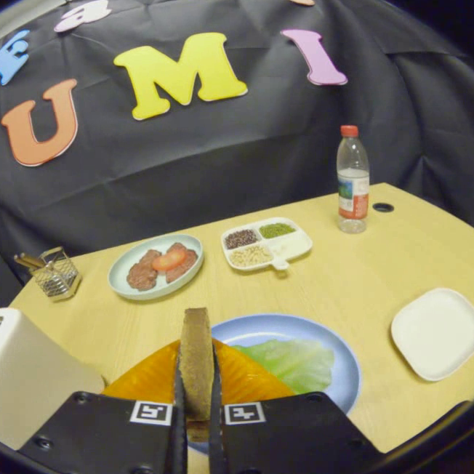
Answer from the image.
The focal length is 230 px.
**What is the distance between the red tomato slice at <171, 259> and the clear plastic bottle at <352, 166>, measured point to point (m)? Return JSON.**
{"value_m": 0.399}

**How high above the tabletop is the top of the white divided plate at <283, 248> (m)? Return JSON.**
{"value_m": 0.017}

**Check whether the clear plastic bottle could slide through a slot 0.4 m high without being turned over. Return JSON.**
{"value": true}

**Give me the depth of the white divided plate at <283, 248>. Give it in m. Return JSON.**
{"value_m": 0.410}

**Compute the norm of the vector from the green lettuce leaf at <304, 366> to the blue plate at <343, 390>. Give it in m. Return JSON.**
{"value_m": 0.054}

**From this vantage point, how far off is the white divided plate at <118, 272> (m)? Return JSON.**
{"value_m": 0.462}

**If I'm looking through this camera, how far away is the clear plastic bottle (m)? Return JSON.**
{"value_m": 0.333}

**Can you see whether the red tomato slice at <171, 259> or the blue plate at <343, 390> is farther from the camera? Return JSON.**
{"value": "red tomato slice"}

